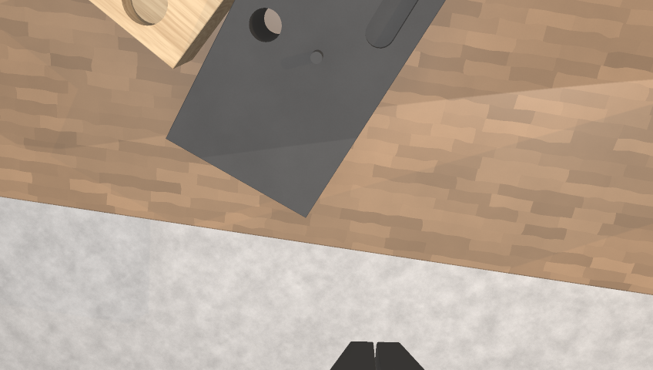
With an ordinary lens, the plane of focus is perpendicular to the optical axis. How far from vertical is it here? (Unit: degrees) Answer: 69
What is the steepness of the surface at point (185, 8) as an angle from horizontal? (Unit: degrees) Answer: 0
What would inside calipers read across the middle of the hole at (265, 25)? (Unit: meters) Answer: 0.022
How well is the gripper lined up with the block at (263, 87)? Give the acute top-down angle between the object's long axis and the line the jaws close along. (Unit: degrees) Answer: 60
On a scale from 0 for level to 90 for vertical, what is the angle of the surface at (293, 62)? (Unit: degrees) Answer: 0
